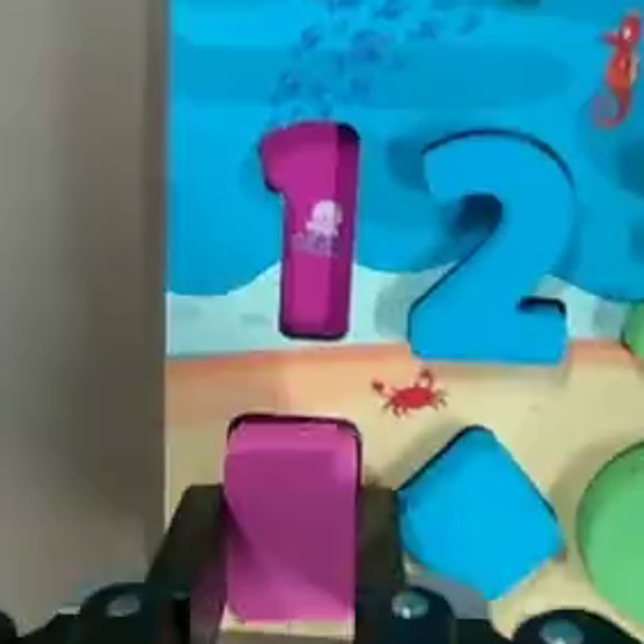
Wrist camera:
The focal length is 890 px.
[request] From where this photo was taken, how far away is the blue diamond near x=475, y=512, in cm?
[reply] Around 16.9cm.
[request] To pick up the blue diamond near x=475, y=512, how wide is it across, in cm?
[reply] It measures about 2.7cm.
